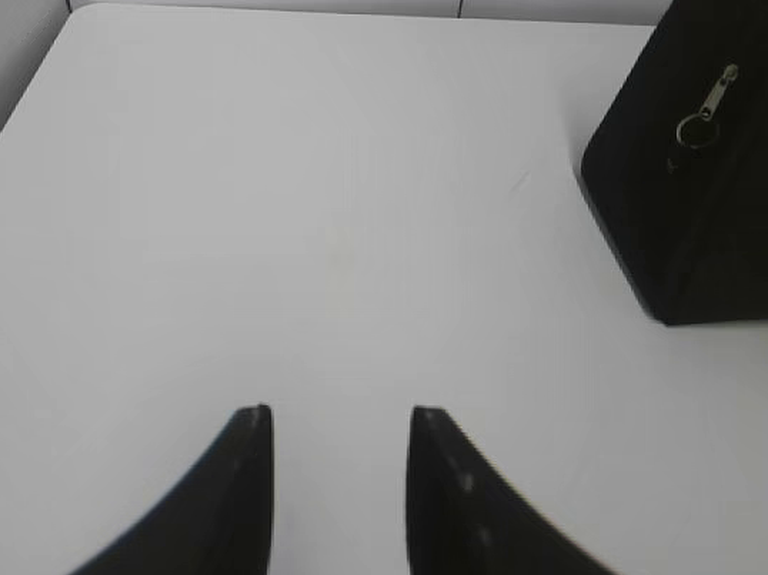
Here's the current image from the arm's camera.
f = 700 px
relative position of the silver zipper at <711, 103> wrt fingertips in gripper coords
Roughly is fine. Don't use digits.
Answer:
right two hundred five millimetres, up twenty millimetres, forward two hundred ninety-one millimetres
